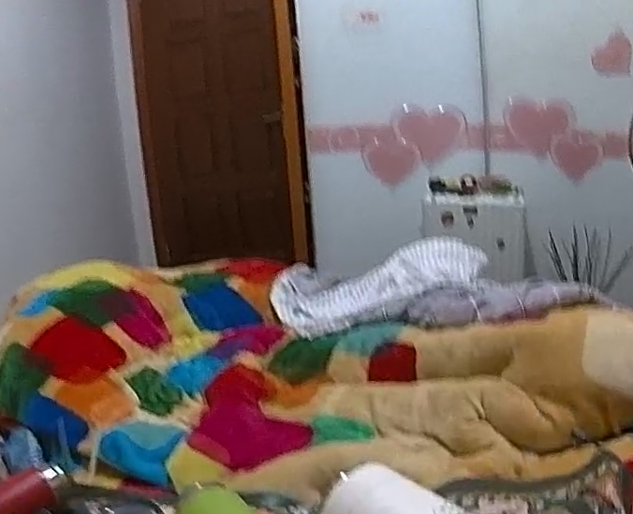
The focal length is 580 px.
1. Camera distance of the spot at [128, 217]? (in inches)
121.4 inches, roughly.
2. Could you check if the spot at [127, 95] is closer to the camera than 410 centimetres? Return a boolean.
true
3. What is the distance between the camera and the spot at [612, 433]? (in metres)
Roughly 0.680 metres from the viewpoint.
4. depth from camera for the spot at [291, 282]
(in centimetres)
I'd say 126.8 centimetres.
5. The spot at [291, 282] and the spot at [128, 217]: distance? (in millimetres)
Somewhere around 2078 millimetres.
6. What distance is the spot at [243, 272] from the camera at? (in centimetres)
Around 132.7 centimetres.
